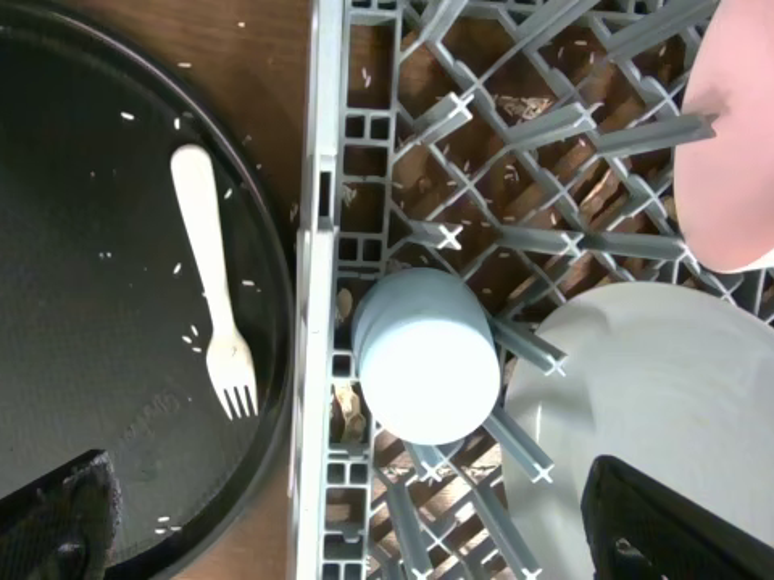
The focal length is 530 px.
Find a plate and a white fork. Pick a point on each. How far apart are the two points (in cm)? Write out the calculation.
Plate: pixel (690, 395), depth ~ 22.1 cm
White fork: pixel (228, 355), depth ~ 30.5 cm
Offset in the image plane ~ 21.5 cm
Depth offset = 30.5 - 22.1 = 8.4 cm
Straight-line distance = sqrt(offset in the image plane**2 + depth offset**2) = sqrt(21.5**2 + 8.4**2) = 23.1 cm
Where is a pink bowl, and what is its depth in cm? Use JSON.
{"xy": [769, 179], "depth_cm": 19.0}
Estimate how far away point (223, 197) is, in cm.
29.6
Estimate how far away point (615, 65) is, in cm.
30.0
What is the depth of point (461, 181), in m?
0.286
